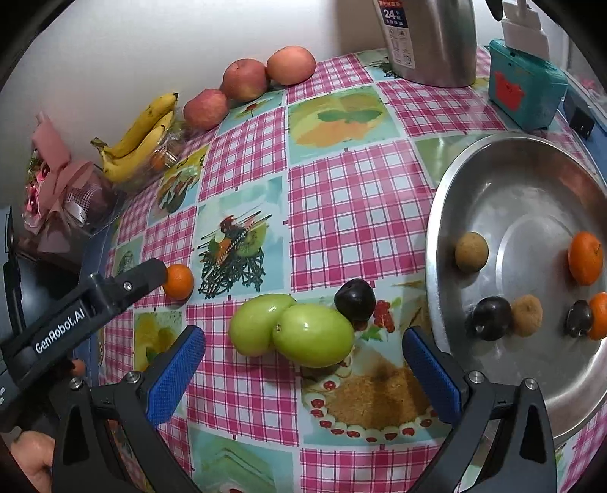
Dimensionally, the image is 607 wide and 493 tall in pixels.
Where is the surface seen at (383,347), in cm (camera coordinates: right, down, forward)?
(5.3, 5.7, 13.9)

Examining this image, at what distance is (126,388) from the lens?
0.054m

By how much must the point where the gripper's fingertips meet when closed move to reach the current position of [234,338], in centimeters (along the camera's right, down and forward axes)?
(-4.6, 1.5, 1.5)

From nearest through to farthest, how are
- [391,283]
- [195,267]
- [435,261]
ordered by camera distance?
[435,261] < [391,283] < [195,267]

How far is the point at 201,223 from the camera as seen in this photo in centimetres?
24.4

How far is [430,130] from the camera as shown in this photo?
0.558 feet

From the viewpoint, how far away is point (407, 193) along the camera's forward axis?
0.536 feet

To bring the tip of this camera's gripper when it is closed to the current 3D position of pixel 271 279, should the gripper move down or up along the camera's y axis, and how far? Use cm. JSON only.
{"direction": "up", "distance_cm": 2.1}

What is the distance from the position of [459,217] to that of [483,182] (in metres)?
0.043

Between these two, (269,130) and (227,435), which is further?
(269,130)

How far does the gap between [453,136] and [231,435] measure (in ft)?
1.096

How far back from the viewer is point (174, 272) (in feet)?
0.654

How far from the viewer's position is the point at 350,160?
0.633ft

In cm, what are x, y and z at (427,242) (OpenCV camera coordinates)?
(7.1, -1.1, 11.8)

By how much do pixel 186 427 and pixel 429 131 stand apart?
375mm

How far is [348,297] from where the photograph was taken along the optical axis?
136 mm

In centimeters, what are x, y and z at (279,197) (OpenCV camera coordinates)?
(-2.1, -5.9, 21.0)

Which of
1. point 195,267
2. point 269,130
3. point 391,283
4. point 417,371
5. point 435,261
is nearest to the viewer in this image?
point 417,371

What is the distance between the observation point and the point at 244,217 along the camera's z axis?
0.722 ft

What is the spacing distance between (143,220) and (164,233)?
0.084 metres

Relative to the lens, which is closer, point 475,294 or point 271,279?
point 475,294

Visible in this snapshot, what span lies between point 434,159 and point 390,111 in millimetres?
78

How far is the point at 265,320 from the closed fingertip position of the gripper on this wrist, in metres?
0.027

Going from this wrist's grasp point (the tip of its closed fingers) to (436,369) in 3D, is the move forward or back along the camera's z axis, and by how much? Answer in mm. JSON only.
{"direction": "back", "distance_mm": 58}

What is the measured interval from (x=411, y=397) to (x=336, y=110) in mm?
277

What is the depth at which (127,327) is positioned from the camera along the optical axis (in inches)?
9.97

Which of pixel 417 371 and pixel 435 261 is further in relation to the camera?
pixel 435 261
